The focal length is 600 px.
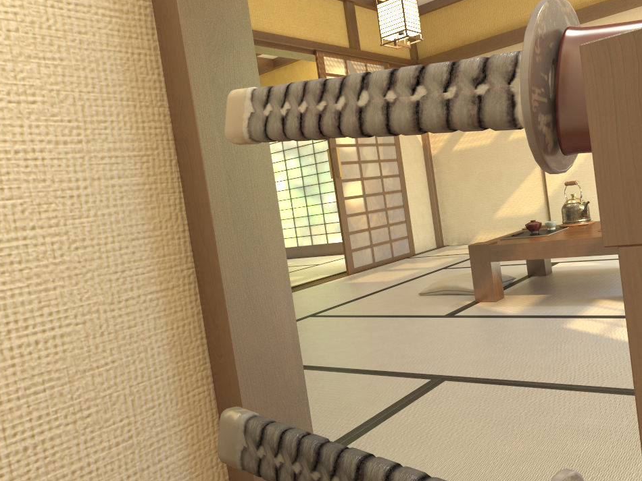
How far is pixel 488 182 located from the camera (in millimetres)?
7243

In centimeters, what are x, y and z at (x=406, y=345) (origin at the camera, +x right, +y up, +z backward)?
(40, -50, -283)

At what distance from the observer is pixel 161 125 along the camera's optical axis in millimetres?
1160

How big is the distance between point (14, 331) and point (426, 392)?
59.4 inches

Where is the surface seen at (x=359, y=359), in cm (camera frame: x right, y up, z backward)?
(17, -54, -269)

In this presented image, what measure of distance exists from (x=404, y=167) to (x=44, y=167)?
6.48 m

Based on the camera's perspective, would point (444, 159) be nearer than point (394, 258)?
No

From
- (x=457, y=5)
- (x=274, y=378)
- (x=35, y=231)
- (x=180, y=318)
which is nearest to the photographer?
(x=35, y=231)

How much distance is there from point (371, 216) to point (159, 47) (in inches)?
211

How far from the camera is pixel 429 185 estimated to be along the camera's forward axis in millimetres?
7630

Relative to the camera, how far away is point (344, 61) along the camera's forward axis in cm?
630

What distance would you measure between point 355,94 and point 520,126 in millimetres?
104

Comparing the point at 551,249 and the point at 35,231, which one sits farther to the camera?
the point at 551,249

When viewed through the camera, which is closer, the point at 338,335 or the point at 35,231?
the point at 35,231

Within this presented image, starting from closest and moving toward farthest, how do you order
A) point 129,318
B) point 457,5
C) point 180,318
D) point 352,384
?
point 129,318 < point 180,318 < point 352,384 < point 457,5

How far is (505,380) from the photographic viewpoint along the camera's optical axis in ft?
6.94

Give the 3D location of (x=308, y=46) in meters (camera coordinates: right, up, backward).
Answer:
(-0.12, 1.91, -5.91)

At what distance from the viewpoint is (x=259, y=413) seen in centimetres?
119

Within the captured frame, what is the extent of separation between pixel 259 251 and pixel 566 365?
4.78ft

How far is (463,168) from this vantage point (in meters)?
7.42

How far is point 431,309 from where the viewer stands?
3592mm

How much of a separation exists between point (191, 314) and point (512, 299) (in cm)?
274

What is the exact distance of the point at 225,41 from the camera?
1.20 meters
